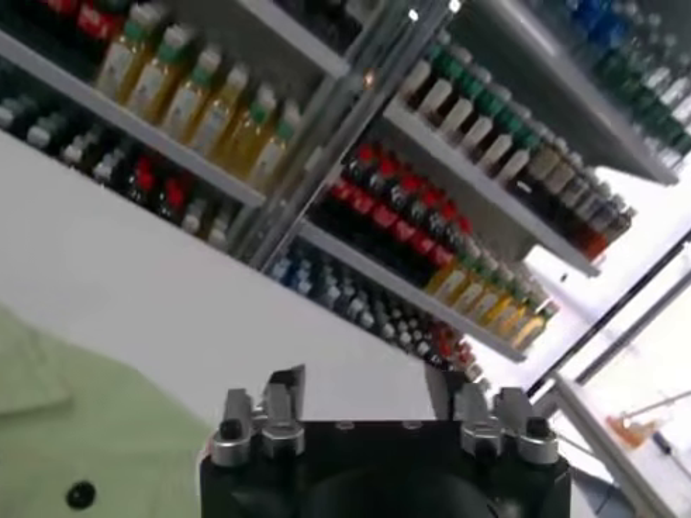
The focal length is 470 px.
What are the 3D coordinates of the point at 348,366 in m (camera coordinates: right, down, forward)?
(0.003, 0.134, 0.576)

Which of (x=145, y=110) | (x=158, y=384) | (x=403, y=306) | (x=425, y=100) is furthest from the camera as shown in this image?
(x=403, y=306)

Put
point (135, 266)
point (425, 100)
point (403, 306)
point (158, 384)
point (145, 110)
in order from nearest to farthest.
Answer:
point (158, 384) → point (135, 266) → point (145, 110) → point (425, 100) → point (403, 306)

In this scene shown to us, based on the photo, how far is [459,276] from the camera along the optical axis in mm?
1344

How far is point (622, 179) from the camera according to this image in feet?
5.996

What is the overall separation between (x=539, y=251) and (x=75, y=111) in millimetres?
1617

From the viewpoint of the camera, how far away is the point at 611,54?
1210 millimetres

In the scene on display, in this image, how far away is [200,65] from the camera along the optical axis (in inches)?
39.06

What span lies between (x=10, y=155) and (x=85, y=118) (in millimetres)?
799

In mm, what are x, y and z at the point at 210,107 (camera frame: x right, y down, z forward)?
(-299, -334, 1029)

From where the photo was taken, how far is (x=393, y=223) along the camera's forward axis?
123.6cm

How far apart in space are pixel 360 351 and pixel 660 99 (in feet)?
3.953

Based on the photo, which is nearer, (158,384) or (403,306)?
(158,384)

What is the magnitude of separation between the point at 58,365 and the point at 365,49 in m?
0.889

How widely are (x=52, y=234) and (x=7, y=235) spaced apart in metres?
0.039

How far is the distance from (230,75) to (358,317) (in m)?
0.718

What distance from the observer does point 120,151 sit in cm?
115.8

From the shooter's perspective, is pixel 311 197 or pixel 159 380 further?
pixel 311 197

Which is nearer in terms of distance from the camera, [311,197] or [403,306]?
[311,197]

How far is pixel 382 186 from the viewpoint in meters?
1.191

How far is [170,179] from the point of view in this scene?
1.142 meters

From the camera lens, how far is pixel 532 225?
1.310 metres

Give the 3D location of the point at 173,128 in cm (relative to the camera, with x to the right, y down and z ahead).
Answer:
(-38.1, -28.8, 102.9)
